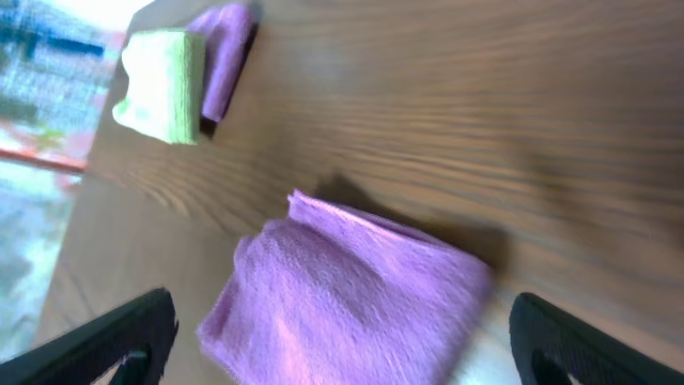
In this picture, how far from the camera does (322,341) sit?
17.6 cm

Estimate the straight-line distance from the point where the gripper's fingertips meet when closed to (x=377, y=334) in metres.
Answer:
0.076

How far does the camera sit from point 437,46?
22.1 cm

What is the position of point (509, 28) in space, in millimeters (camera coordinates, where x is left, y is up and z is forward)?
(-95, 91, 193)

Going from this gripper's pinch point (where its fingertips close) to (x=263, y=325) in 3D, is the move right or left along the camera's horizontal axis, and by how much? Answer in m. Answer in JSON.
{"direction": "left", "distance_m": 0.045}

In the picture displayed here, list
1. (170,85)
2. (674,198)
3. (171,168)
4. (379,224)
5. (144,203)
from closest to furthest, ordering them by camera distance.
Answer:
(674,198)
(379,224)
(170,85)
(171,168)
(144,203)

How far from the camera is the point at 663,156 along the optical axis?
13.9 centimetres

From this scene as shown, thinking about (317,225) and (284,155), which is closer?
(317,225)

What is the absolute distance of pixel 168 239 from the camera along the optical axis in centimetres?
40.3

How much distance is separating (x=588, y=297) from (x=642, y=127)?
76mm

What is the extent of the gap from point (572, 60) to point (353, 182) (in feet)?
0.460

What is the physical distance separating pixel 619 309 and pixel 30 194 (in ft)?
3.750

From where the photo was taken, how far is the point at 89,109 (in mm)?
903

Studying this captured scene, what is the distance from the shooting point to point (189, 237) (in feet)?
1.220

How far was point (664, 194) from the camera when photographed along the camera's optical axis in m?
0.137

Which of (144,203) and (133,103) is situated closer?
(133,103)

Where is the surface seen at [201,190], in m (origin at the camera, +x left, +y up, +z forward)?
(0.149, 0.000, 0.377)

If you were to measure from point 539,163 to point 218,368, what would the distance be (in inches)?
11.30

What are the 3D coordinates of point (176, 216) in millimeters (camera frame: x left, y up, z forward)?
(188, -30, 402)

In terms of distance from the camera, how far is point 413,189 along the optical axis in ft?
0.689

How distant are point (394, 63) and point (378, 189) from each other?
3.53 inches

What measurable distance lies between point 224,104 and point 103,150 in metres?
0.440

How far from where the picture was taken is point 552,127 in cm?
16.8

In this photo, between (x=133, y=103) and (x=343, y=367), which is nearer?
(x=343, y=367)

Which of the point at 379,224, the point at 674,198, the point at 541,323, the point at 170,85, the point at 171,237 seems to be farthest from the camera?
the point at 171,237

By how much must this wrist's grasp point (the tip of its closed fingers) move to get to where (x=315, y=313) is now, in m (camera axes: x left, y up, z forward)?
(0.012, -0.031, 0.090)

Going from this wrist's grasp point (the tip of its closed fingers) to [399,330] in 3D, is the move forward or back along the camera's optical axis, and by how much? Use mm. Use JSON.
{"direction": "forward", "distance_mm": 62}
